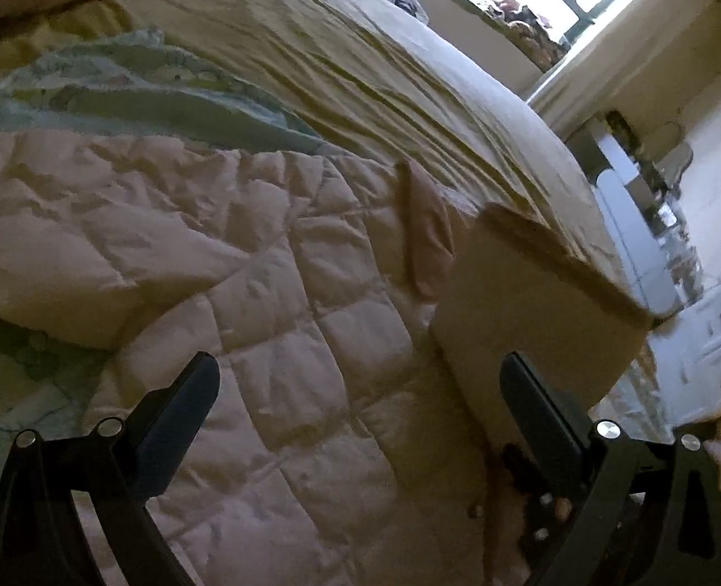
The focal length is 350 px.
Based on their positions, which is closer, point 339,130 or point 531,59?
point 339,130

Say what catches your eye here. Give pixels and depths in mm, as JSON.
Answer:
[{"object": "wide bed", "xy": [358, 51], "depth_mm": 583}, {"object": "pink quilted garment", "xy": [257, 286], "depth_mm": 215}]

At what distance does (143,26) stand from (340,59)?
1.165 ft

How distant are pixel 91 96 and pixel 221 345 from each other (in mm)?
306

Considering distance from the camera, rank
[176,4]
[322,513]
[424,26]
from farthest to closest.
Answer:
[424,26] → [176,4] → [322,513]

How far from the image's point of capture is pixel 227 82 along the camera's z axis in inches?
13.06

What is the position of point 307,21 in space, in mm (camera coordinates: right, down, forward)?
(-112, -564, 552)

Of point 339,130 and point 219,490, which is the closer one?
point 219,490

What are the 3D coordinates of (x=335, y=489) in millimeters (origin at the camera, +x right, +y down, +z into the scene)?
(-15, 119, 184)

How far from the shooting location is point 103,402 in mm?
140

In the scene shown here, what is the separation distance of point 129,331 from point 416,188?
282mm

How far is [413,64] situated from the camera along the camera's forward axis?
2.270 feet

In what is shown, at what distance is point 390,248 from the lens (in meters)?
0.301

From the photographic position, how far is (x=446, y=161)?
0.523 m

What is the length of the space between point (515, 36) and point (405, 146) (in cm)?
239.3

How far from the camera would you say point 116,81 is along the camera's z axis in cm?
25.1

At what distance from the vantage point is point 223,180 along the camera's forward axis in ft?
0.776

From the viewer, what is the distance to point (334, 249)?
0.266 metres
